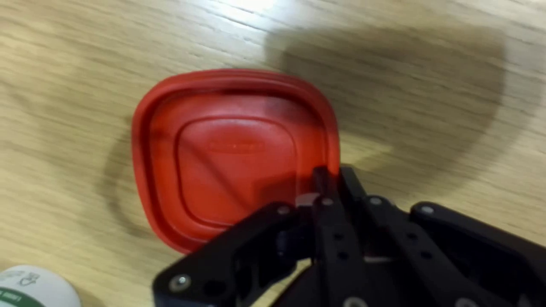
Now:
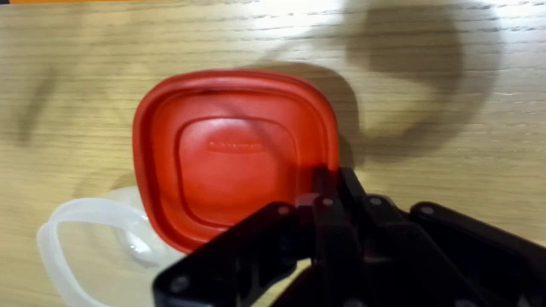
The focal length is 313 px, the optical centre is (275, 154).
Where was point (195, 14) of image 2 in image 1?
out of view
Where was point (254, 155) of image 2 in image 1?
moved
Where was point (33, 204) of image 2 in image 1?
out of view
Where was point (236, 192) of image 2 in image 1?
moved
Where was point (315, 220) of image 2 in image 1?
on the gripper
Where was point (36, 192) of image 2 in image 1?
out of view
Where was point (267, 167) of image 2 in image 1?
moved
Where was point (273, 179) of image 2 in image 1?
moved
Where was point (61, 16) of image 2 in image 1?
out of view
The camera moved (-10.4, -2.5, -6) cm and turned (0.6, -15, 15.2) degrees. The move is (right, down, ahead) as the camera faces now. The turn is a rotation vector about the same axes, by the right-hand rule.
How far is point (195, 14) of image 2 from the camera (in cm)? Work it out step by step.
Match in image 1: out of view, so can't triangulate
Estimated depth ≈ 22.9 cm
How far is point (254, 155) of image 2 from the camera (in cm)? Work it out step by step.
Match in image 1: it moved, so can't triangulate
Estimated depth ≈ 17.2 cm
